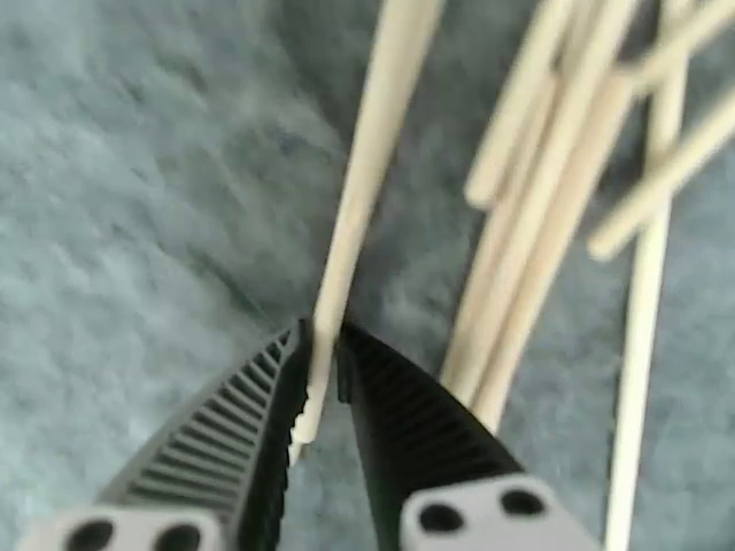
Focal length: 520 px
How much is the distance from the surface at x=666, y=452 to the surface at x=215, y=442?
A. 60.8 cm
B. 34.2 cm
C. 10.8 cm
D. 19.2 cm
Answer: C.
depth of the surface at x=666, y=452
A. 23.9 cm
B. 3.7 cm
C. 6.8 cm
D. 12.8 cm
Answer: D.
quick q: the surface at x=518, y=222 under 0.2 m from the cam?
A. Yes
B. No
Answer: A.
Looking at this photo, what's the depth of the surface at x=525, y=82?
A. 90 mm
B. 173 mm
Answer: A.
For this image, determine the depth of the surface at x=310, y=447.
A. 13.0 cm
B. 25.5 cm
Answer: A.
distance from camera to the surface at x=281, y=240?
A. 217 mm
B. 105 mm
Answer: B.
